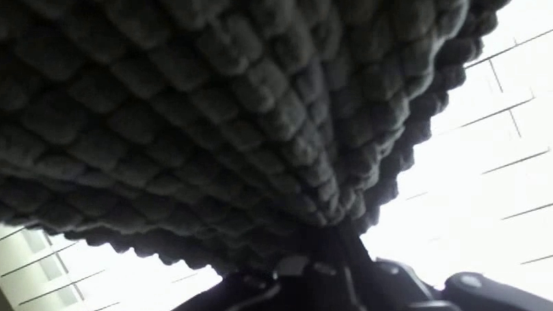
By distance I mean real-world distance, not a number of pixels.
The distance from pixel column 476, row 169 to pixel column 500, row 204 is 3.6 cm.
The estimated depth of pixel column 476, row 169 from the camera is 44.4 cm.
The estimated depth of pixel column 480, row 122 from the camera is 43.5 cm.
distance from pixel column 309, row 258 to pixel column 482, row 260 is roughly 37.2 cm
